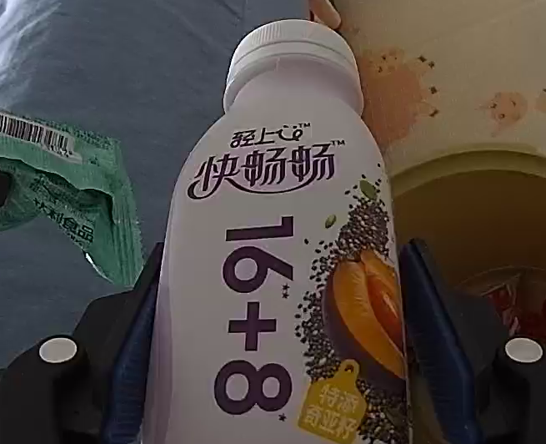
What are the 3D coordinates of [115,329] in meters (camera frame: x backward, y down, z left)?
(-0.089, 0.020, 0.028)

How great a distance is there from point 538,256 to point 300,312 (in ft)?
1.534

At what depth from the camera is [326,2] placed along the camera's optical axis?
678 mm

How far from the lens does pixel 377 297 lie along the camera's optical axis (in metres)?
0.091

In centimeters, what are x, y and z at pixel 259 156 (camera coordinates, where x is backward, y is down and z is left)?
(-10.7, -1.4, 0.3)

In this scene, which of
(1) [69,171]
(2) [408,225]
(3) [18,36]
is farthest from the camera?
(2) [408,225]

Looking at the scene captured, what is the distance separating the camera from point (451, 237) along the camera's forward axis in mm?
456

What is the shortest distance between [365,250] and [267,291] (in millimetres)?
20

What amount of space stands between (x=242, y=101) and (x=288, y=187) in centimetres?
3.2

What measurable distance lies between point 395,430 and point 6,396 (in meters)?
0.064

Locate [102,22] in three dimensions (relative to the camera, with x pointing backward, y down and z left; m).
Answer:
(-0.299, -0.125, 0.112)

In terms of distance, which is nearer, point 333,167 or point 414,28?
point 333,167

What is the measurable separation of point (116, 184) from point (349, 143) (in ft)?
0.216

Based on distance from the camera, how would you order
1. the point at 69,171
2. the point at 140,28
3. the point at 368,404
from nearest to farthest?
1. the point at 368,404
2. the point at 69,171
3. the point at 140,28

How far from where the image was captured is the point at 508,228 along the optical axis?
0.435 metres

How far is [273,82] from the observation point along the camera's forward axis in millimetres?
127

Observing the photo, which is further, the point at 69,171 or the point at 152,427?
the point at 69,171

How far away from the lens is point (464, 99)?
66.0 cm

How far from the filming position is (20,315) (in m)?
0.205

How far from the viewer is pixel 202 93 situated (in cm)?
36.2

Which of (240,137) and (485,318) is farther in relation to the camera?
(240,137)

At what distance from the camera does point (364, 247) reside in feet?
0.313

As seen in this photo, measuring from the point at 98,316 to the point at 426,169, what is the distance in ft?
1.065
